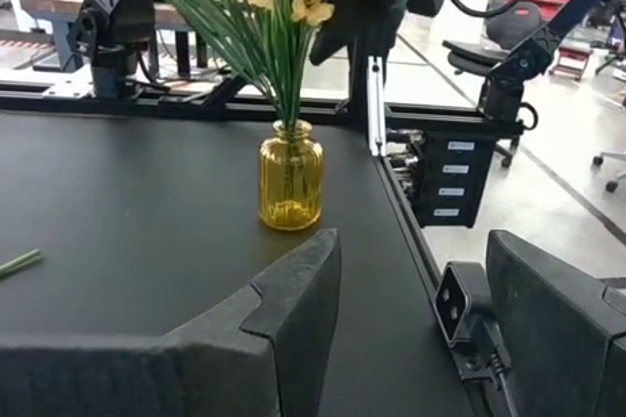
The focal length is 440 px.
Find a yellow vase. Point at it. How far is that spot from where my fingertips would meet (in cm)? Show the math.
Where the fingertips would meet: pixel (419, 253), depth ≈ 11.0 cm
Yellow vase: pixel (289, 152), depth ≈ 39.5 cm
Forward = object depth - fingertip depth = 39.5 - 11.0 = 28.5 cm
Right of the fingertips ≈ -9.0 cm
Down from the fingertips ≈ -4.0 cm
Total distance = √(forward² + right² + down²) = √(28.5² + (-9.0)² + (-4.0)²) = 30.2 cm
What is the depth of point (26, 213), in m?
0.394
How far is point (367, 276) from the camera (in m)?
0.378
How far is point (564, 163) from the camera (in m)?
3.038
